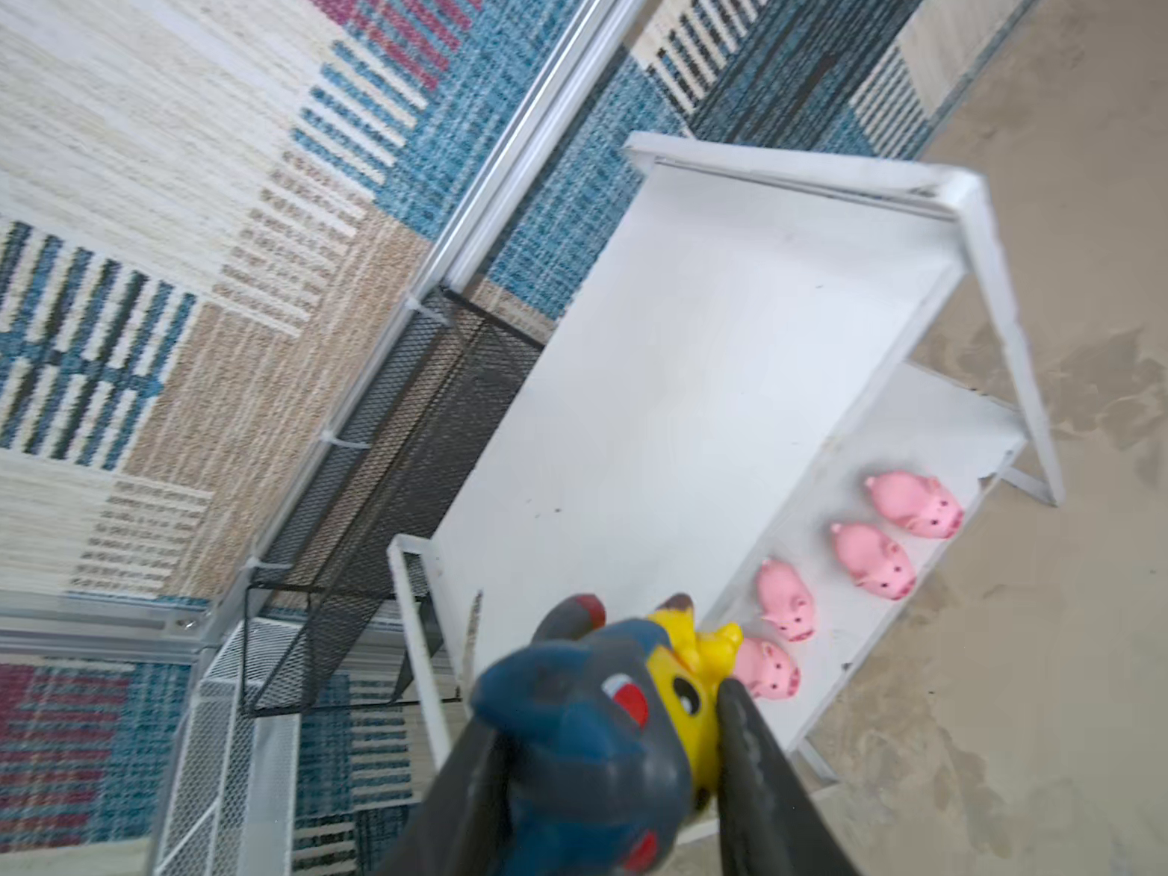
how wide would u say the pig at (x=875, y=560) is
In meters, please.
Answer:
0.030
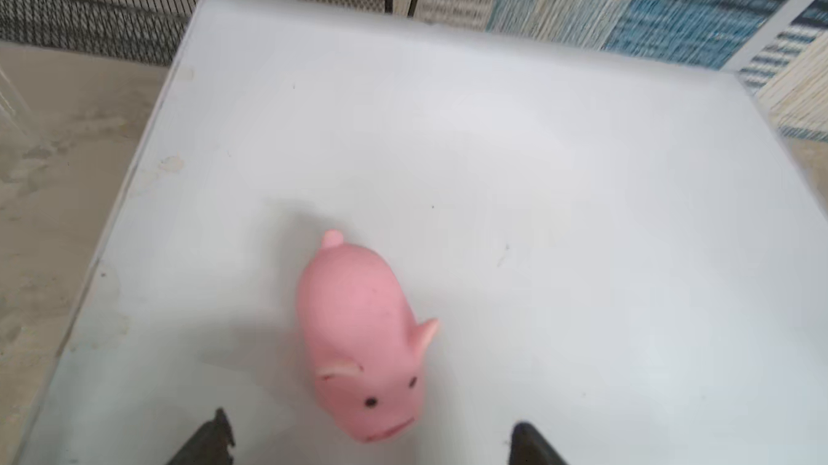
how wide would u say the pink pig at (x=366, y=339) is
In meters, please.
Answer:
0.028
